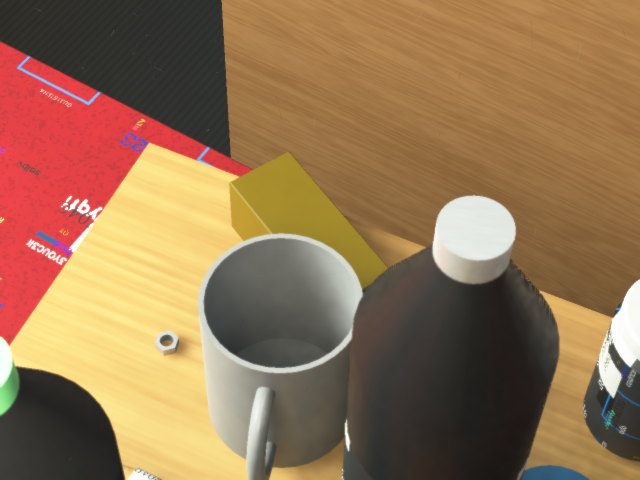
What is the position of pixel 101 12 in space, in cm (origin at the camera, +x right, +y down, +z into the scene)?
(-34.4, -35.8, 217.0)

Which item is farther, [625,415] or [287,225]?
[287,225]

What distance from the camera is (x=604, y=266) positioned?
1294mm

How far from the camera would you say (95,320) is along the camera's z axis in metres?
0.86

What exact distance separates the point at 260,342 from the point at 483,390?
12.27 inches

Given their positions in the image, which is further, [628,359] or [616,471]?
[616,471]

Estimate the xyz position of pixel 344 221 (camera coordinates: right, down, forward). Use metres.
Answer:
(0.015, -0.011, 0.845)

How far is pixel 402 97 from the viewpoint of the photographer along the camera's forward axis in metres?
1.28

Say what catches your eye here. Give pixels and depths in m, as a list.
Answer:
- bottle (450, 358): 0.545 m

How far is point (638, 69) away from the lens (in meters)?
1.09

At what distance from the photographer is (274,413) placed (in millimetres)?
748

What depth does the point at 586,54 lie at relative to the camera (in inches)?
43.63

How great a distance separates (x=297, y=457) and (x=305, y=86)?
0.62 metres

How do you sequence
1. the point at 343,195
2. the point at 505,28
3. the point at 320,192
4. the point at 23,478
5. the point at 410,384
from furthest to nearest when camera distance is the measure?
1. the point at 343,195
2. the point at 505,28
3. the point at 320,192
4. the point at 410,384
5. the point at 23,478

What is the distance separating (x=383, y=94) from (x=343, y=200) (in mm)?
196

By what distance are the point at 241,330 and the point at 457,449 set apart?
0.896ft

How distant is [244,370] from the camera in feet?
2.35

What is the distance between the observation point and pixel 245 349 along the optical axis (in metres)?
0.84
